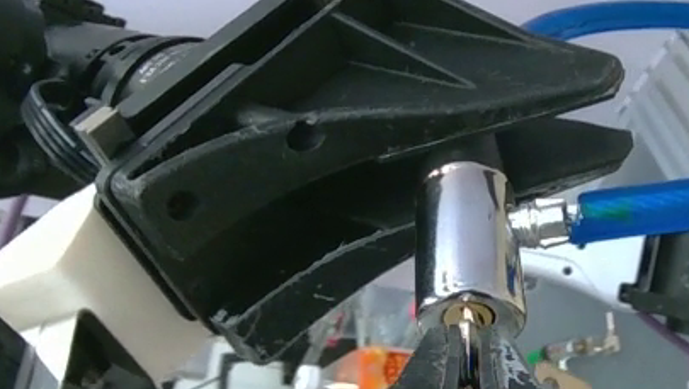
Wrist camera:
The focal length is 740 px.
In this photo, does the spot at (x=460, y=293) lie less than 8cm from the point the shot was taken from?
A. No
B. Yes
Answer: A
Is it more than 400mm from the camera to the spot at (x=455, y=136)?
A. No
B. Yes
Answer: A
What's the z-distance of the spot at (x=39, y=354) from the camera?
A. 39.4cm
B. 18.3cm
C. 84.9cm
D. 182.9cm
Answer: B
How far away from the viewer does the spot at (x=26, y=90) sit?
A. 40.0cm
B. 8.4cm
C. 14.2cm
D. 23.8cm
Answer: D
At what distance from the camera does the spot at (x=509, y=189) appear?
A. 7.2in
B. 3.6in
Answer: A
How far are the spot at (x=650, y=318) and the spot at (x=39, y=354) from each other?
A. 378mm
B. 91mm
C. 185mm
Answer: A
